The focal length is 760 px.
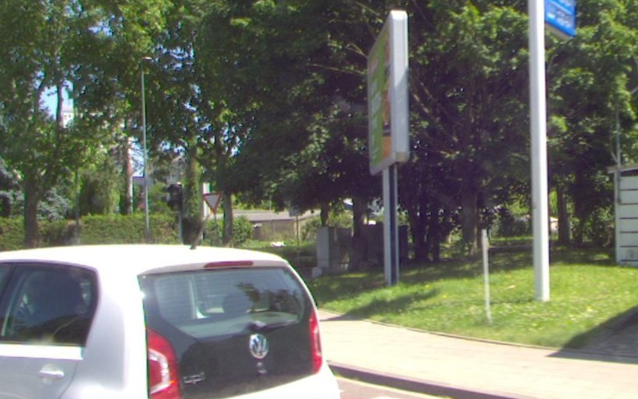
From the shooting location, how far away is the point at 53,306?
4.56 meters

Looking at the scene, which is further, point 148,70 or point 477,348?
point 148,70

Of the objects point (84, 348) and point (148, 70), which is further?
point (148, 70)

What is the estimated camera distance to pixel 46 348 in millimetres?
4042

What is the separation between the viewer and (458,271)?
1745cm

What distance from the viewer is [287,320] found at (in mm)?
4455

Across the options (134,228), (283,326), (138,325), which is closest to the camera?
(138,325)

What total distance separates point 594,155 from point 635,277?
8119 millimetres

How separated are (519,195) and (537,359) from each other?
65.7 feet

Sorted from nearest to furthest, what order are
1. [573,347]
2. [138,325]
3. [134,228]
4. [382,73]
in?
1. [138,325]
2. [573,347]
3. [382,73]
4. [134,228]

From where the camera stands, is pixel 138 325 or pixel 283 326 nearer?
pixel 138 325

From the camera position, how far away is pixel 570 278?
14.0 m

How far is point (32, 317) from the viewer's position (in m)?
4.31

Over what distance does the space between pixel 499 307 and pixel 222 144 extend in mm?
40676

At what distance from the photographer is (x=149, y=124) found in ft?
154

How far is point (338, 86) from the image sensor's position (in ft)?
80.9

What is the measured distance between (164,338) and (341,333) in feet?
4.19

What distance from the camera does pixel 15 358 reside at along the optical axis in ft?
13.7

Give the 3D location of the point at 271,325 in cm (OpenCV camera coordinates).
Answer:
(-25, 66, 420)

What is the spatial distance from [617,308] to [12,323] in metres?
9.00

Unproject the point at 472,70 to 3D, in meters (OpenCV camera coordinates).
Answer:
(3.83, -3.06, 18.64)

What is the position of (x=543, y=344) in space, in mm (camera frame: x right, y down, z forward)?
(2761, 1709, 9043)

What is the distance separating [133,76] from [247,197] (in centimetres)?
2425
